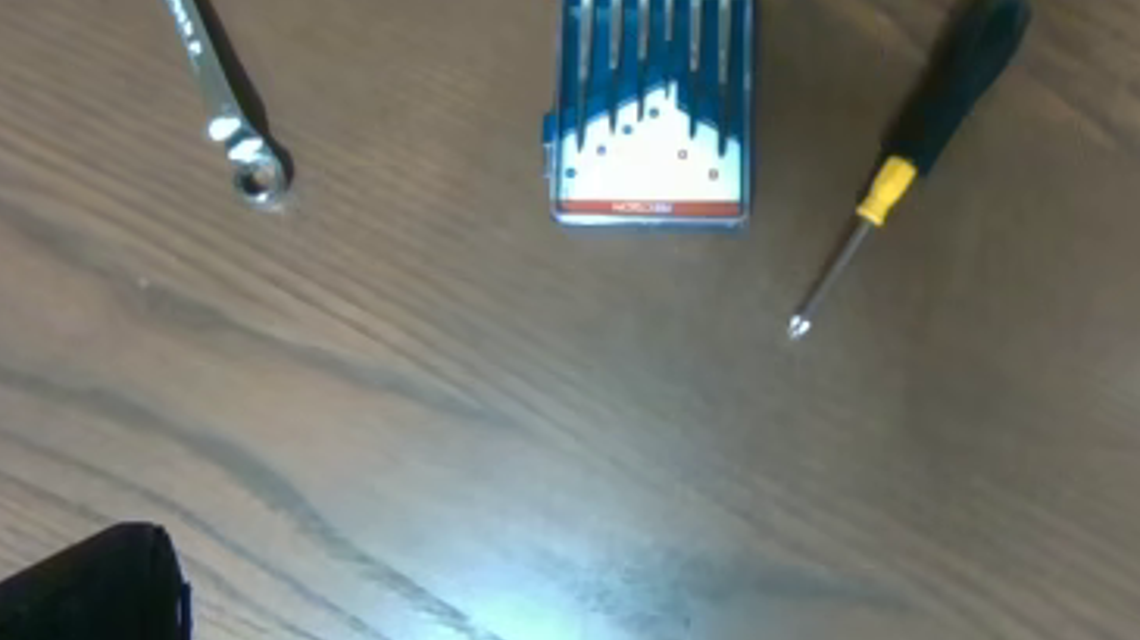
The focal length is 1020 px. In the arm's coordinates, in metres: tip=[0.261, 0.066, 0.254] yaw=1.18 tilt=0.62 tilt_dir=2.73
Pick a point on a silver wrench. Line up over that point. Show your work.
Silver wrench: pixel (260, 179)
Where the gripper would land: (667, 446)
Error right in the image ≈ -0.149 m
Error up in the image ≈ 0.094 m
Image right, in the arm's axes = (cos(yaw), sin(yaw)) = (cos(1.18), sin(1.18)) = (0.381, 0.925)
Image up, in the arm's axes = (-sin(yaw), cos(yaw)) = (-0.925, 0.381)
Move = error right × image right + error up × image up = -0.149 × (0.381, 0.925) + 0.094 × (-0.925, 0.381) = (-0.144, -0.102) m
Goal = tip + move = (0.261, 0.066) + (-0.144, -0.102) = (0.117, -0.036) m
Length of the move = √((-0.144)² + (-0.102)²) = 0.176 m
Lined up before moving (within 0.02 m)? 0.176 ≥ 0.02, so no
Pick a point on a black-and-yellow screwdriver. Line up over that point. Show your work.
Black-and-yellow screwdriver: pixel (991, 23)
Where the gripper would land: (667, 446)
Error right in the image ≈ 0.120 m
Error up in the image ≈ 0.155 m
Image right, in the arm's axes = (cos(yaw), sin(yaw)) = (cos(1.18), sin(1.18)) = (0.381, 0.925)
Image up, in the arm's axes = (-sin(yaw), cos(yaw)) = (-0.925, 0.381)
Move = error right × image right + error up × image up = 0.120 × (0.381, 0.925) + 0.155 × (-0.925, 0.381) = (-0.098, 0.170) m
Goal = tip + move = (0.261, 0.066) + (-0.098, 0.170) = (0.163, 0.236) m
Length of the move = √((-0.098)² + 0.170²) = 0.196 m
Lined up before moving (within 0.02 m)? 0.196 ≥ 0.02, so no
